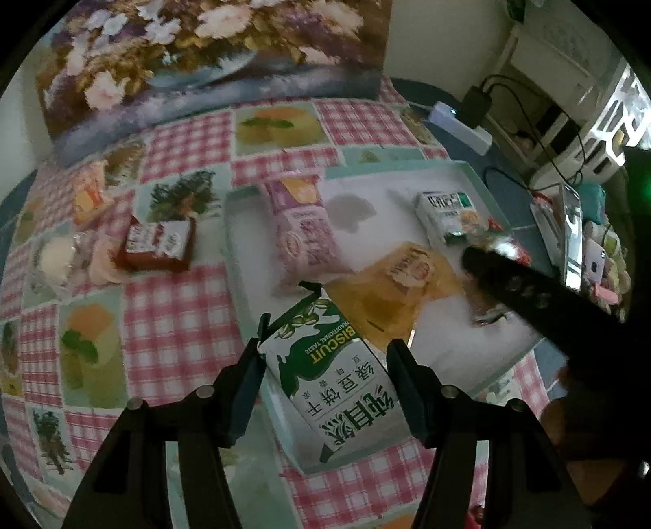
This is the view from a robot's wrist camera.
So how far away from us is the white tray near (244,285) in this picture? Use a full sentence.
The camera sees the white tray near (244,285) at a depth of 201 mm.

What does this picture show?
A black two-fingered gripper holds a green and white snack packet over a pale tray on a covered table, with other small wrapped snacks around and a flower painting behind.

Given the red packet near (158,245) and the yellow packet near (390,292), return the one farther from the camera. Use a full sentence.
Measured from the camera, the farther of the red packet near (158,245) and the yellow packet near (390,292) is the red packet.

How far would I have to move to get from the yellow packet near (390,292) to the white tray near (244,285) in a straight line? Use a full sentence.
Taking depth into account, the yellow packet near (390,292) and the white tray near (244,285) are 118 mm apart.

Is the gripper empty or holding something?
It is holding a green and white packet.

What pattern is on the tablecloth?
It has pink and white checks alternating with squares printed with pictures of food and plants.

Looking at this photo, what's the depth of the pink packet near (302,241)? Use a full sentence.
The pink packet near (302,241) sits 180 mm from the camera.

